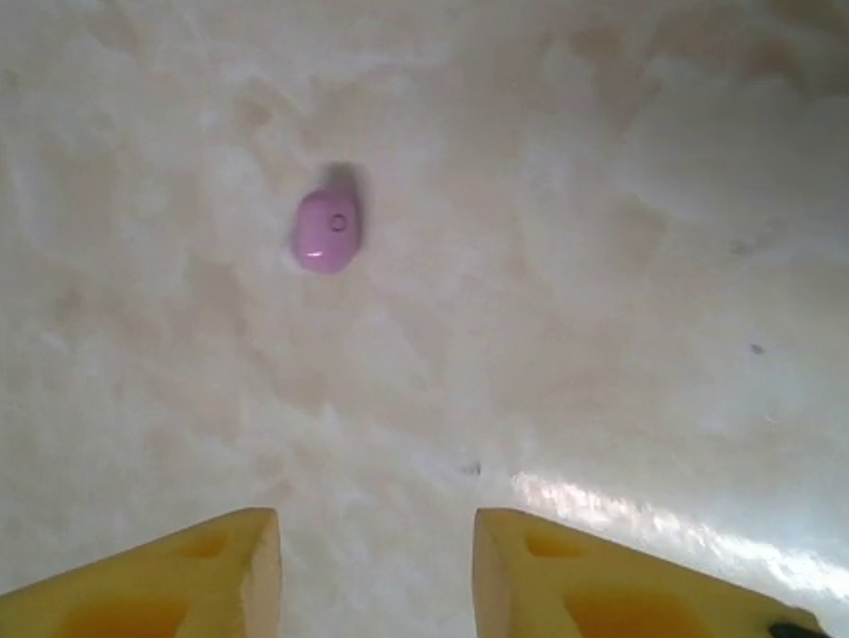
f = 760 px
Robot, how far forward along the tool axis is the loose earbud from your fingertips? It's 0.102m.
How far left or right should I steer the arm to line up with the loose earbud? Roughly 0.011m left for the loose earbud.
